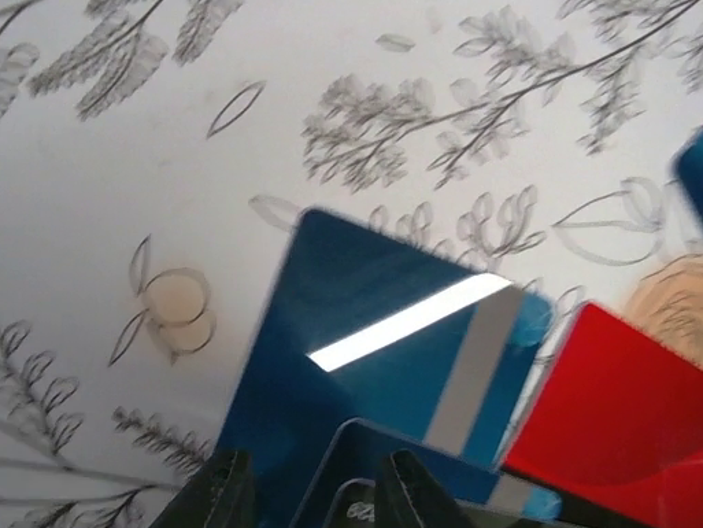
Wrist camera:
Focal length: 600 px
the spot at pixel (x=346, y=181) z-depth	96mm
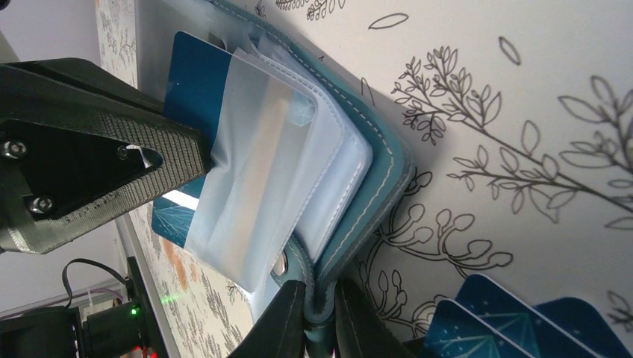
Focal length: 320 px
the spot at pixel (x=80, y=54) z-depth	484mm
